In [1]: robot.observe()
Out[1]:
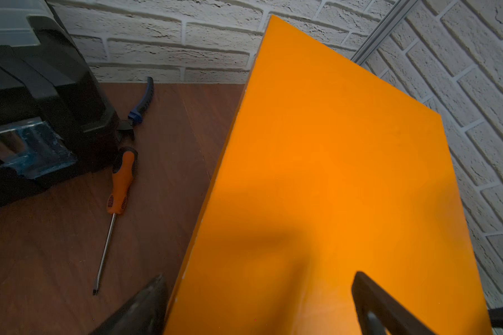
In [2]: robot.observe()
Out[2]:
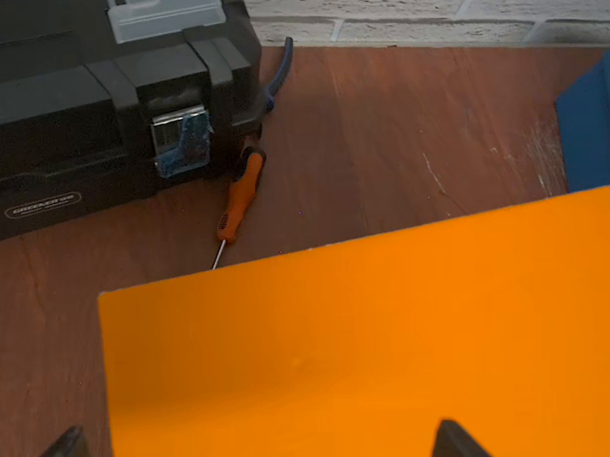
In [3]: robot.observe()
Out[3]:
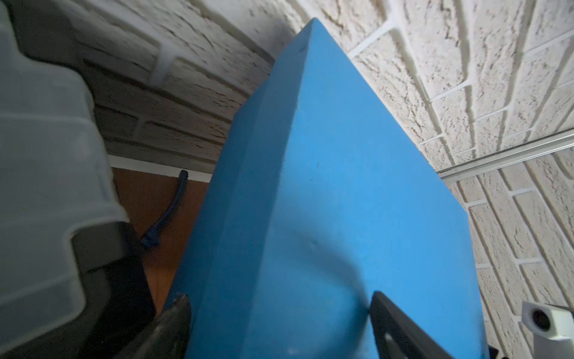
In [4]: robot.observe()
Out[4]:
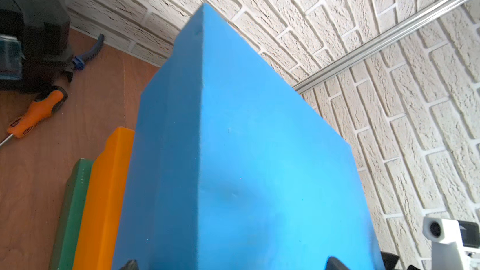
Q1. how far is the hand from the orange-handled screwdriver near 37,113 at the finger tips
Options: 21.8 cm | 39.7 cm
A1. 39.7 cm

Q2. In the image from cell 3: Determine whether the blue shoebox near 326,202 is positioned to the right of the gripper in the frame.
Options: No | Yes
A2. Yes

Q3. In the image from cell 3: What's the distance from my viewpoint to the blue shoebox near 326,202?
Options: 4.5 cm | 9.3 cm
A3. 9.3 cm

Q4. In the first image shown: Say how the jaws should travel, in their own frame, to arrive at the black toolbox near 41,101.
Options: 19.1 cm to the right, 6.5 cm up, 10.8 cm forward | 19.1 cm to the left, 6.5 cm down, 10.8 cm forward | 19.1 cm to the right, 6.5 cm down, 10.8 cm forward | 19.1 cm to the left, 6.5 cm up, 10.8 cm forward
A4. 19.1 cm to the left, 6.5 cm up, 10.8 cm forward

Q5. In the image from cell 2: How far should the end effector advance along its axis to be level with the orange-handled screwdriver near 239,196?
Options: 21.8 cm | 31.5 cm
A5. 31.5 cm

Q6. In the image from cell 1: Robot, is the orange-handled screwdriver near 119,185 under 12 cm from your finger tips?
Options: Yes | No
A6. No

